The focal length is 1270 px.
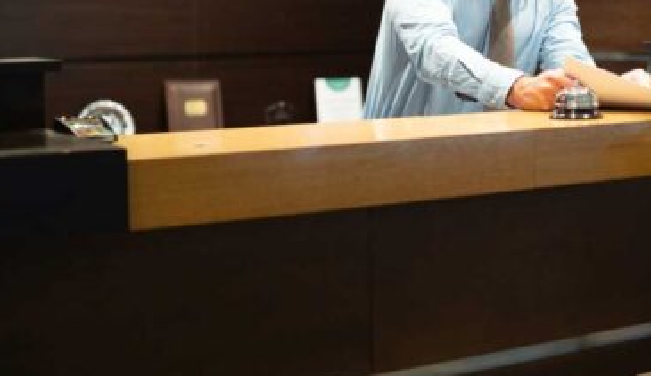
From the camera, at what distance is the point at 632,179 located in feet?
7.28

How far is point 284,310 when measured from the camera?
194 centimetres

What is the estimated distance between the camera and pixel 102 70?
6790 millimetres

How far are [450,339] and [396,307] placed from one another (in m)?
0.12

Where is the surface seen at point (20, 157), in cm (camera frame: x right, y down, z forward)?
(-38, -4, 167)

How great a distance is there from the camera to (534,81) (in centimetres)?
238

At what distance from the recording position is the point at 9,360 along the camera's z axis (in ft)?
5.80

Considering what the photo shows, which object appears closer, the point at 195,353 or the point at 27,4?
the point at 195,353

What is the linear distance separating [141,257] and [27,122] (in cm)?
32

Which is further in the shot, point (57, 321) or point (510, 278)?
point (510, 278)

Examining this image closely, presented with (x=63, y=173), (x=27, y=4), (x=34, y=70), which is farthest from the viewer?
(x=27, y=4)

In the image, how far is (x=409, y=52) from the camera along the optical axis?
276 cm

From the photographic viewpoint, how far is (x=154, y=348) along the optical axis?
6.09 feet

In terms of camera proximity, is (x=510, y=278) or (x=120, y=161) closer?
(x=120, y=161)

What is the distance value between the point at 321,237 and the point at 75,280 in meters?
0.37

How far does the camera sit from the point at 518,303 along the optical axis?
2148 millimetres

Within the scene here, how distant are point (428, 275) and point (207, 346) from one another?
0.38 meters

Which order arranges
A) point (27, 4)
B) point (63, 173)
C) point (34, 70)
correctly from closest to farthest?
point (63, 173) → point (34, 70) → point (27, 4)

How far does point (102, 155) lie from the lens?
170cm

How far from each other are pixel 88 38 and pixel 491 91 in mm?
4568

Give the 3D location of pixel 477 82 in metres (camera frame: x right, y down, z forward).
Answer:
(0.31, -0.21, 2.54)

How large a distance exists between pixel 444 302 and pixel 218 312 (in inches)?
15.6

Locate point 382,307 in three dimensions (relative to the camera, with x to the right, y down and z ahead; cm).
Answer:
(9, 19, 203)
